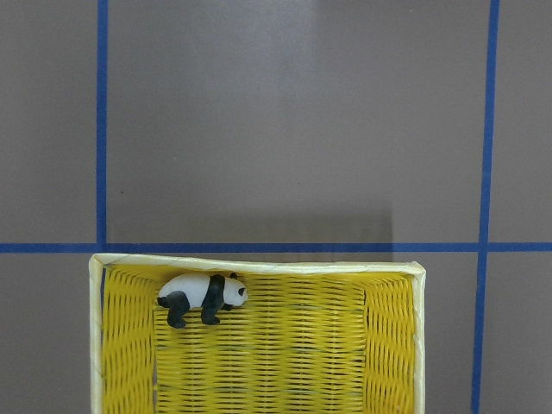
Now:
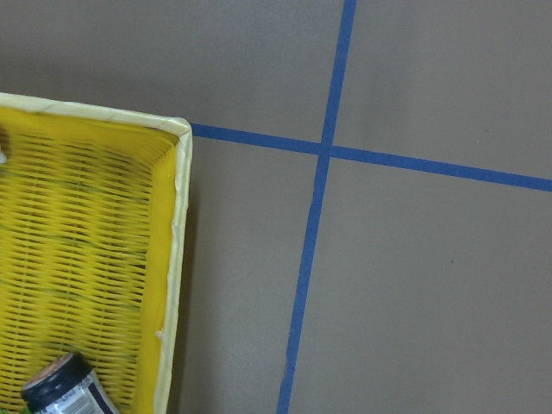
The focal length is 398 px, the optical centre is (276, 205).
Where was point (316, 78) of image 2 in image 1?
[471, 193]
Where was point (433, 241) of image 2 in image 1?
out of view
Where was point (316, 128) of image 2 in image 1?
[473, 232]
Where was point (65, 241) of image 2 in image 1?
[296, 350]
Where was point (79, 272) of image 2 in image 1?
[309, 372]
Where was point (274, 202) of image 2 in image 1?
[449, 293]
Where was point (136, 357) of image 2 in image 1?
out of view
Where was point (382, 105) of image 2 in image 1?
[522, 206]
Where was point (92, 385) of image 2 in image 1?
out of view
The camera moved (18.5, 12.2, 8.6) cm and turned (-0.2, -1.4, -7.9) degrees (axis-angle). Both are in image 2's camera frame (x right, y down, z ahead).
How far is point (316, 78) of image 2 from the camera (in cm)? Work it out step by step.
Same point in image 1: (471, 193)
Lens distortion: small
With the camera's turn undone = (471, 193) rotated by (0.2, 1.4, 7.9) degrees = (483, 219)
Parallax in x = 483 - 316 = 167 px
Pixels from centre = 483 - 276 = 207 px
Depth = (focal length · move right - pixels from centre · move ahead) / parallax = (398 · 18.5 - 207 · 8.6) / 167 = (7363 - 1780.2) / 167 = 5582.8 / 167 = 33.4 cm
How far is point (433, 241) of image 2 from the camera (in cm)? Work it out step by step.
Same point in image 1: out of view, so can't triangulate
Estimated depth ≈ 34.9 cm
